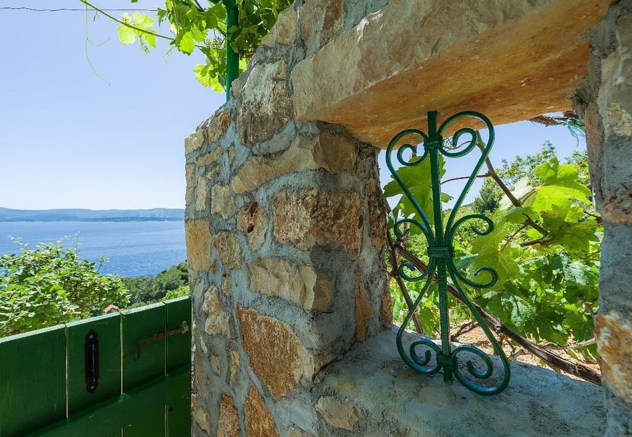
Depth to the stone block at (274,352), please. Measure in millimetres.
849 mm

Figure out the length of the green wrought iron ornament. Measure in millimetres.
511 mm

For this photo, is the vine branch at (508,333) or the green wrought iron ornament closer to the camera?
the green wrought iron ornament

